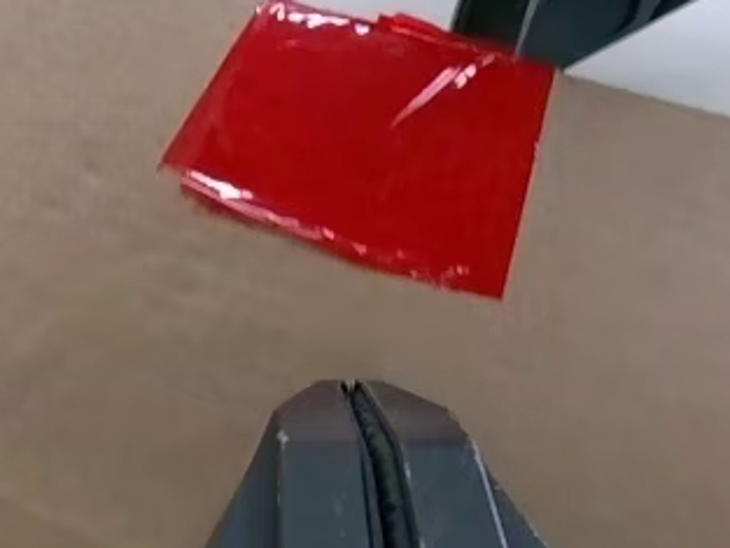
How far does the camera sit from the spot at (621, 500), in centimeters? ~9.7 cm.
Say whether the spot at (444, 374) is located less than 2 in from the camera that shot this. Nope.
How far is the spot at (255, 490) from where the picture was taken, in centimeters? ~7.6 cm.
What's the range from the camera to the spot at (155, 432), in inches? ~3.8 in.
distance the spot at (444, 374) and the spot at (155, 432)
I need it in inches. ~1.3 in.
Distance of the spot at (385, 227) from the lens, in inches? ~4.6 in.
